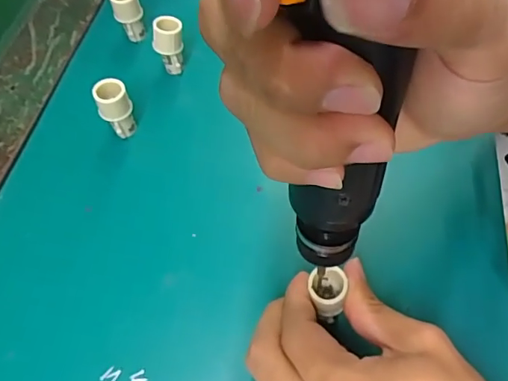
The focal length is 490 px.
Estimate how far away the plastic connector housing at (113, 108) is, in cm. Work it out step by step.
Opposite edges: (105, 78), (125, 138)
Real size ≈ 4.0 cm
Size in the image = √((125 - 105)² + (138 - 78)²) = 63 px
Depth = focal length · real size / size in the image = 490 · 4.0 / 63 = 31.1 cm
